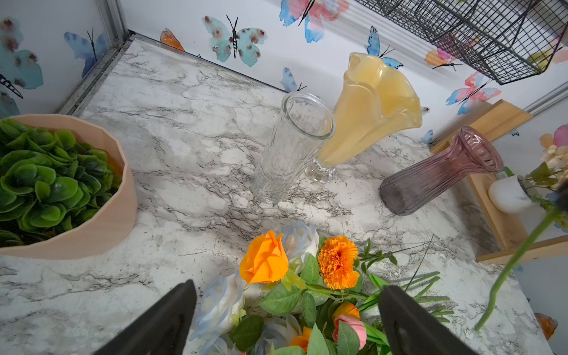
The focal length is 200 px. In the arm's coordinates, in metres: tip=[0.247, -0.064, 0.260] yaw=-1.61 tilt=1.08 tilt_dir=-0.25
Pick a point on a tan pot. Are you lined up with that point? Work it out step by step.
Tan pot: at (55, 183)
Spot straight below the gripper: (230, 308)
Error right in the image: about -0.190 m
Error up in the image: about 0.094 m
Image right, in the arm's axes = (cos(yaw), sin(yaw)) = (cos(-1.61), sin(-1.61)) = (-0.039, -0.999)
Image up, in the arm's axes = (-sin(yaw), cos(yaw)) = (0.999, -0.039)
Move = error right * image right + error up * image up = -0.190 * (-0.039, -0.999) + 0.094 * (0.999, -0.039) = (0.101, 0.186) m
Goal = tip + move = (0.247, -0.064) + (0.101, 0.186) = (0.348, 0.122) m
Length of the move = sqrt(0.101^2 + 0.186^2) = 0.212 m
Lined up (within 0.02 m)? 0.212 >= 0.02, so no
